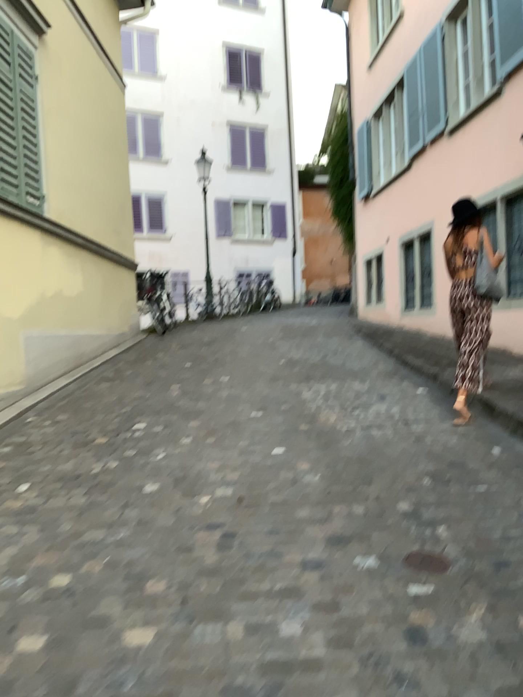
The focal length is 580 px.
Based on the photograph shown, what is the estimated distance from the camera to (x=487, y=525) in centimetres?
271

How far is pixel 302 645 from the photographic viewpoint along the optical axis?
6.35ft

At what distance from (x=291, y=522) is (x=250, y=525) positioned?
0.64 feet

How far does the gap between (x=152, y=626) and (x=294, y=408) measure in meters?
2.91

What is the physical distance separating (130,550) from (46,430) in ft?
6.87

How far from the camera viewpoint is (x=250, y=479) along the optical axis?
11.0 ft

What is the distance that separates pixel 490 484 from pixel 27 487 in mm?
2563

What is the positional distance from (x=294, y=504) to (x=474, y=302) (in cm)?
238

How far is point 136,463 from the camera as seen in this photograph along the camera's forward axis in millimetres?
3639

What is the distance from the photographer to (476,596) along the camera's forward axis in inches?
86.1

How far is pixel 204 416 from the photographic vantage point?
4660 mm

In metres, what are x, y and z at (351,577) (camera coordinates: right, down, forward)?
(0.36, 0.94, 2.33)

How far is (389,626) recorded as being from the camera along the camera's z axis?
203 centimetres

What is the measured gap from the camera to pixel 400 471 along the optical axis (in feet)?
11.2

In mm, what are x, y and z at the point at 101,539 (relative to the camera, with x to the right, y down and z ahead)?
(-730, 907, 2668)

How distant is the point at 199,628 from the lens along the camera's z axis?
202cm

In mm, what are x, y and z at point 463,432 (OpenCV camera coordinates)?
(1397, 635, 4020)
